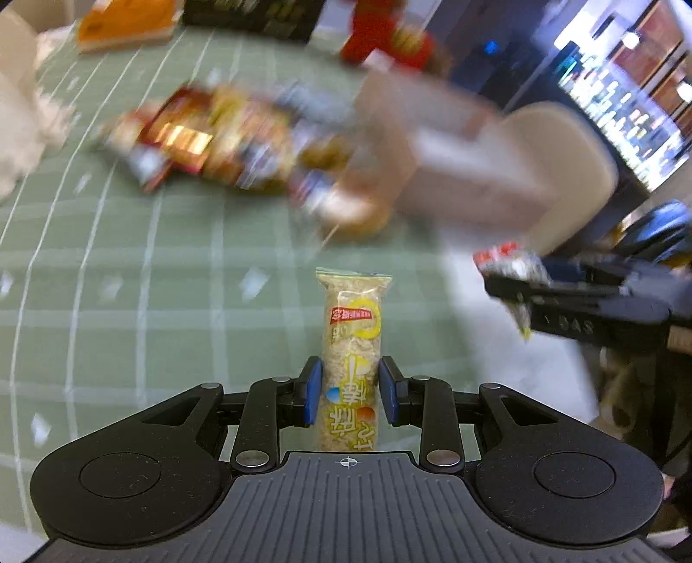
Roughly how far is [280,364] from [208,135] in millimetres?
185

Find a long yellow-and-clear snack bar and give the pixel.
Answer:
(352, 342)

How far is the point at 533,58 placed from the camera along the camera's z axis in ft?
4.825

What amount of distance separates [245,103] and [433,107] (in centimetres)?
27.5

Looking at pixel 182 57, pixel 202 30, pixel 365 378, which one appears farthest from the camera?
pixel 202 30

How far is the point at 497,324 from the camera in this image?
27.9 centimetres

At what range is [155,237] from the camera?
0.200m

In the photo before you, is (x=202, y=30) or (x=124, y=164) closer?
(x=124, y=164)

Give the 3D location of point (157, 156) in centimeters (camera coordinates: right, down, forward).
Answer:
(-14.7, -10.1, 20.7)

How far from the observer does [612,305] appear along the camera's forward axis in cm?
13.1

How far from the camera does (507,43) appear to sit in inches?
61.55

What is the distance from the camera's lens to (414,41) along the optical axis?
0.400m

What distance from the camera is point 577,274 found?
0.694ft

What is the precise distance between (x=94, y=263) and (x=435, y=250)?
284 mm

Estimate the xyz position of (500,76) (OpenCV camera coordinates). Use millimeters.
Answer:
(990, -1349, 1583)

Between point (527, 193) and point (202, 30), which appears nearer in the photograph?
point (527, 193)

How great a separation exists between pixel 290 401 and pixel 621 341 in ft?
0.517

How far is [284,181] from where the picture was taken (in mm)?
248
